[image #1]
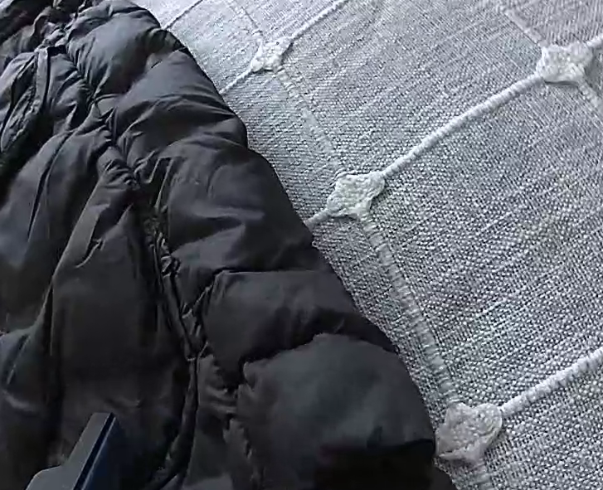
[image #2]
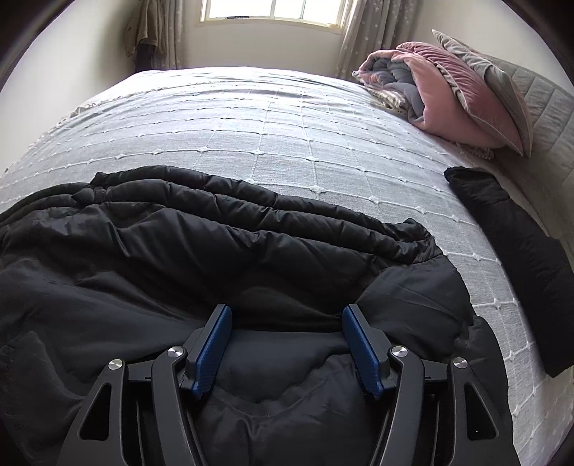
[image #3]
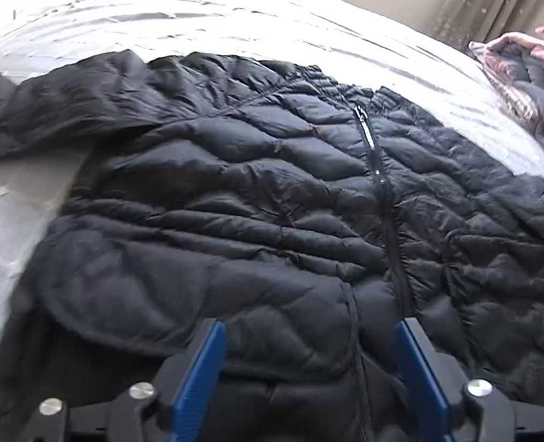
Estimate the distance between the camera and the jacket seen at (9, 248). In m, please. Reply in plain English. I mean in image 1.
The distance from the camera to the jacket seen at (9, 248) comes out to 0.160 m.
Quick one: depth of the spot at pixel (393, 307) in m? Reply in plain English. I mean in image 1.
In camera coordinates, the spot at pixel (393, 307) has a depth of 0.125 m.
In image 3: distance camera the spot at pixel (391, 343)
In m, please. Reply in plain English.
The distance from the camera to the spot at pixel (391, 343) comes out to 0.201 m.
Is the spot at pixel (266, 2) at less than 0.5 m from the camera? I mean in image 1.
Yep.
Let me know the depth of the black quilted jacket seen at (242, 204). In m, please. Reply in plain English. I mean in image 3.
The z-distance from the camera to the black quilted jacket seen at (242, 204) is 0.257 m.
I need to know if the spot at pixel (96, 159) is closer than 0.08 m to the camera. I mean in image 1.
Nope.
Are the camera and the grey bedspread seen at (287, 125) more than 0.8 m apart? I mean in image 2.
Nope.
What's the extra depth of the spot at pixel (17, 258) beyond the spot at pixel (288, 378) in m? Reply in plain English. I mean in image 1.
With the spot at pixel (288, 378) set to zero depth, the spot at pixel (17, 258) sits at 0.061 m.
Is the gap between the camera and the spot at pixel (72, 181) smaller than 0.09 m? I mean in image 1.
Nope.
